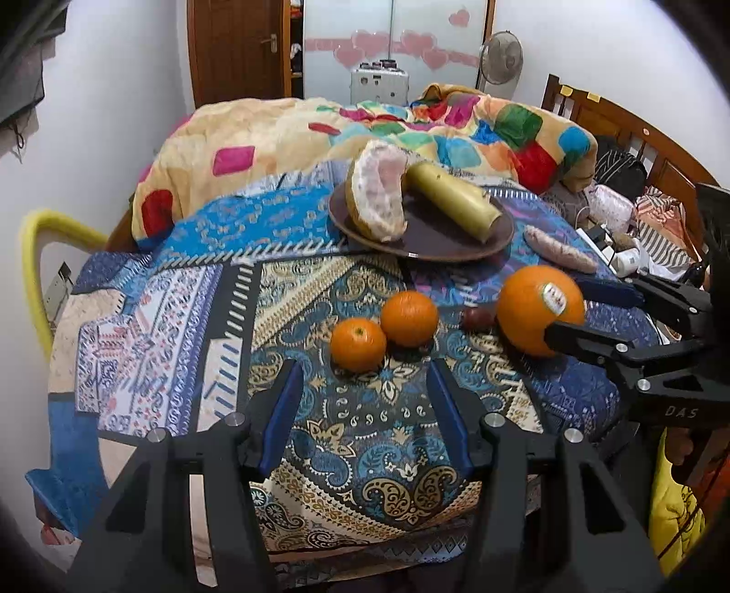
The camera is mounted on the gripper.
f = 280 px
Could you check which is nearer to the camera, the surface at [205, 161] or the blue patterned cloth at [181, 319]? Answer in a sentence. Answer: Pretty sure it's the blue patterned cloth at [181, 319].
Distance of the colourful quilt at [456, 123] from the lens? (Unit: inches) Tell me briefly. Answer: Estimated at 31.7 in.
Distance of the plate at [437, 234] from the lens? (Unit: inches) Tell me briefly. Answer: Somewhere near 10.4 in.
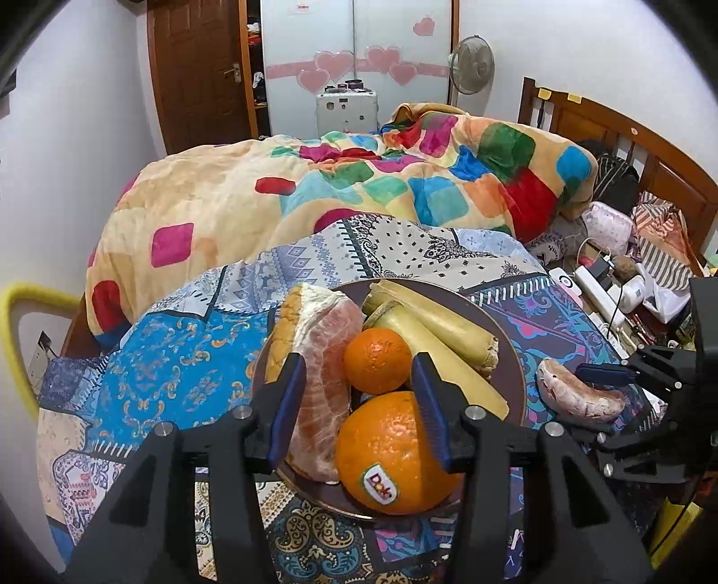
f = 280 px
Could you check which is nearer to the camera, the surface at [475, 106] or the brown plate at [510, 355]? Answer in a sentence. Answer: Pretty sure it's the brown plate at [510, 355].
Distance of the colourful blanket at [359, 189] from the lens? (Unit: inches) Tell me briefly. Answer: Estimated at 20.4 in.
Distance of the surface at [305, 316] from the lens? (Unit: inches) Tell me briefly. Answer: Somewhere near 5.7 in.
